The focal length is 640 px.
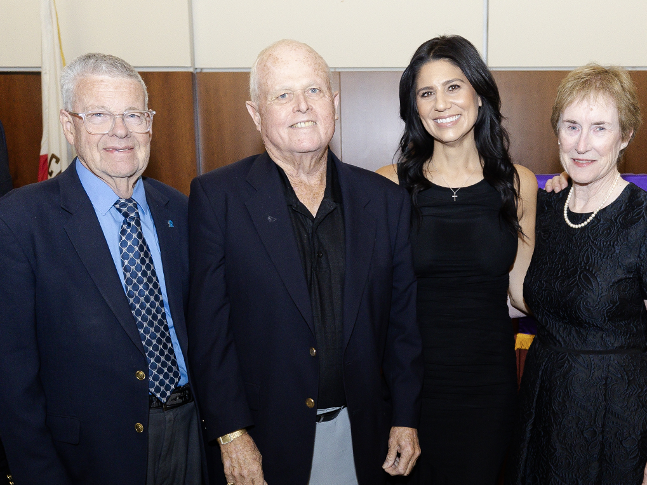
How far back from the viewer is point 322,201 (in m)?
1.90

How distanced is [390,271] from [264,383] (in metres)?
0.50

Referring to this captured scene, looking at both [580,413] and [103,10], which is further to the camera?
[103,10]

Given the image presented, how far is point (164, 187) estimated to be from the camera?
2.06 meters

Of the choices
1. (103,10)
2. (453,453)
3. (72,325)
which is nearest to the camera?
(72,325)

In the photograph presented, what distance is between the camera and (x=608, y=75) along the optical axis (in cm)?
194

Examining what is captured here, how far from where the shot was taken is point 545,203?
2.25m

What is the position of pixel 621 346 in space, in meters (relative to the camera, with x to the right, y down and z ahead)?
(0.89, 0.31, 1.93)

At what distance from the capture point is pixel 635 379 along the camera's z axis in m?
1.91

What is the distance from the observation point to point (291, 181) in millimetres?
1929

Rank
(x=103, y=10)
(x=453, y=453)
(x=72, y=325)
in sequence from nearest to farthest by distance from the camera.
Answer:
(x=72, y=325), (x=453, y=453), (x=103, y=10)

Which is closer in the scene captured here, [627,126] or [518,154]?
[627,126]

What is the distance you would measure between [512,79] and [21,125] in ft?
11.7

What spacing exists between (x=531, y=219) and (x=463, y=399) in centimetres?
70

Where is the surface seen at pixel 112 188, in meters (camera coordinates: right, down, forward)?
(-0.60, -0.15, 1.82)

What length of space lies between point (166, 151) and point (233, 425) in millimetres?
3277

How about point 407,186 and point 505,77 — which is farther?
point 505,77

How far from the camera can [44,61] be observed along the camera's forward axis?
4216mm

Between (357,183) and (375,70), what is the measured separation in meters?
2.96

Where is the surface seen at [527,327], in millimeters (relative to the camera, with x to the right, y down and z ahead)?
(1057, 443, 3346)

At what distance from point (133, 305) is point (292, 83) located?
76cm

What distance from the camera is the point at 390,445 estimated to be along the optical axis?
6.53 ft

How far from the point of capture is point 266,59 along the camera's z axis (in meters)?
1.87
